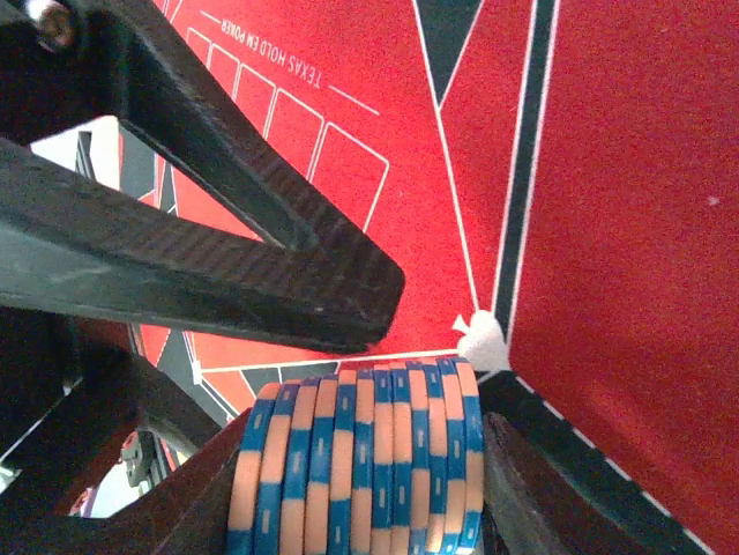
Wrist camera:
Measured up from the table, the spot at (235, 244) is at 6.5 centimetres.
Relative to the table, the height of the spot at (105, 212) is 7.9 centimetres.
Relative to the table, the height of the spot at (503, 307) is 0.0 centimetres.
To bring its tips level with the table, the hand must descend 2.8 centimetres.
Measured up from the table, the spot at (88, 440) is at 7.1 centimetres.
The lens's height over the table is 8.9 centimetres.
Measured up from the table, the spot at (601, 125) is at 0.0 centimetres.
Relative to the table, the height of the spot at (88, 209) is 8.0 centimetres.
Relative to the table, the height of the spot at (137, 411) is 5.7 centimetres.
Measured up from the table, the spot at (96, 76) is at 7.4 centimetres.
